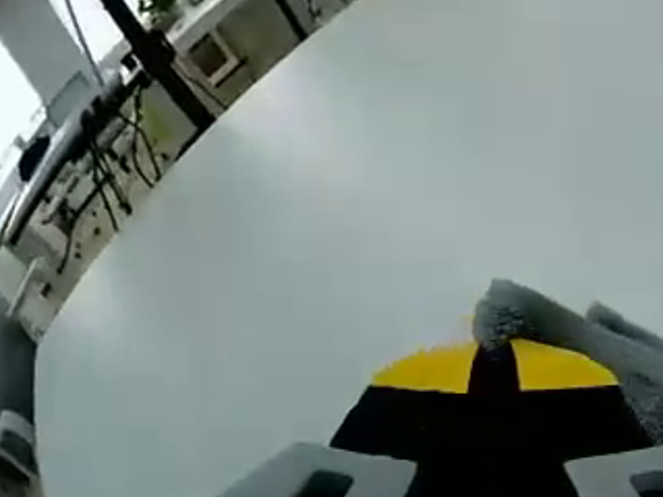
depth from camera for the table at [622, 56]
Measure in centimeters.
About 18.5 cm
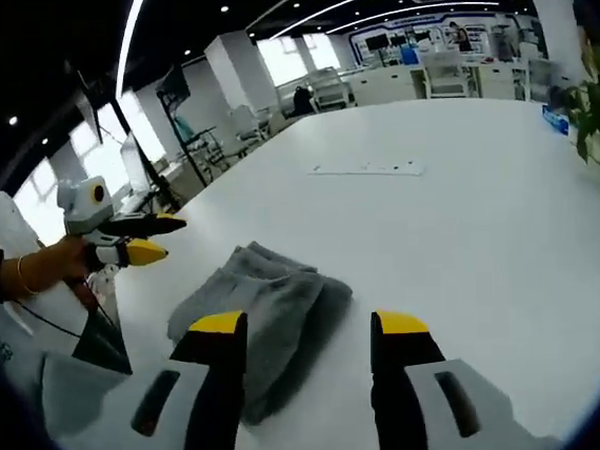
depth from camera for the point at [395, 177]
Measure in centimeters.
About 37.9 cm
